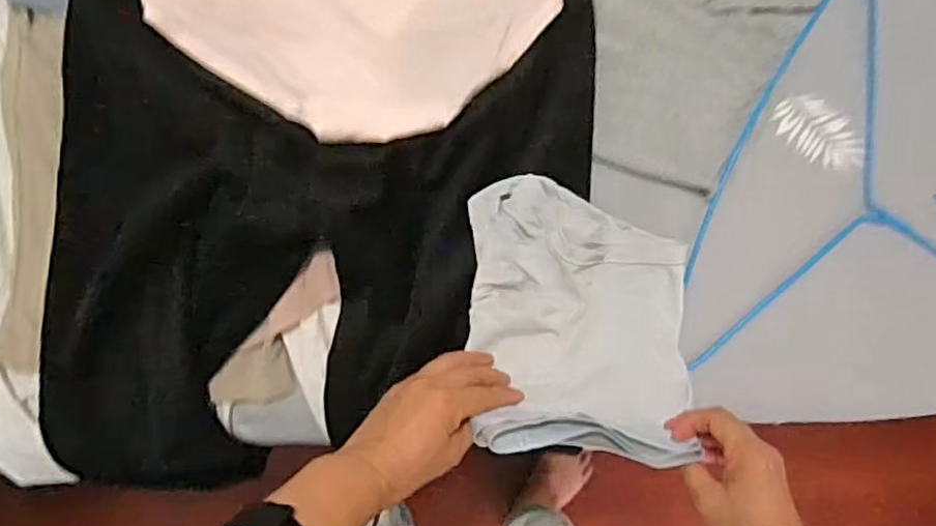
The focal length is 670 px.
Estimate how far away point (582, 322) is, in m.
0.474
